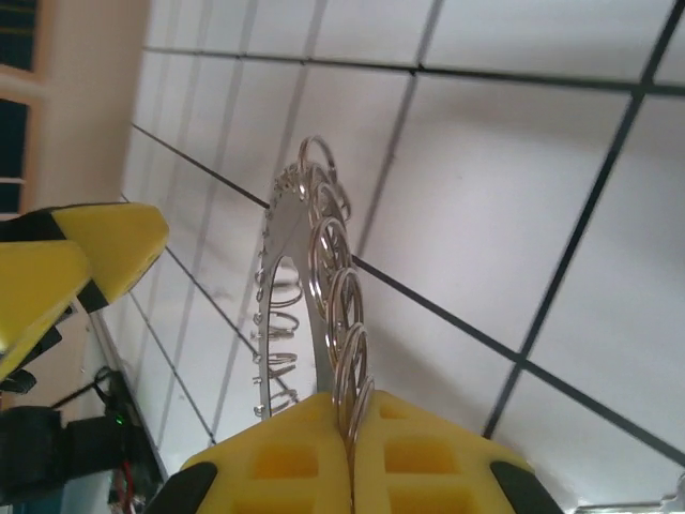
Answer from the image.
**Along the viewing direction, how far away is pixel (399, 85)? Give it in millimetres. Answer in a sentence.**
The estimated depth of pixel (399, 85) from the camera is 213 mm.

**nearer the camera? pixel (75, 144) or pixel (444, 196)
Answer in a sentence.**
Between pixel (75, 144) and pixel (444, 196), the one that comes first in depth is pixel (444, 196).

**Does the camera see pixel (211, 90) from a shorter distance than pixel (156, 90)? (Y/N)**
Y

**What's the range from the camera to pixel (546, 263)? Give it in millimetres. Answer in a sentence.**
From where the picture was taken, pixel (546, 263) is about 154 mm away.

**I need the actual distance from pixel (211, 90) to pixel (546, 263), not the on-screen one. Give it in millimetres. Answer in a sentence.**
The Euclidean distance from pixel (211, 90) to pixel (546, 263) measures 344 mm.

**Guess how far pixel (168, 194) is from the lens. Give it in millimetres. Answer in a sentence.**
Seen from the camera, pixel (168, 194) lies at a depth of 461 mm.

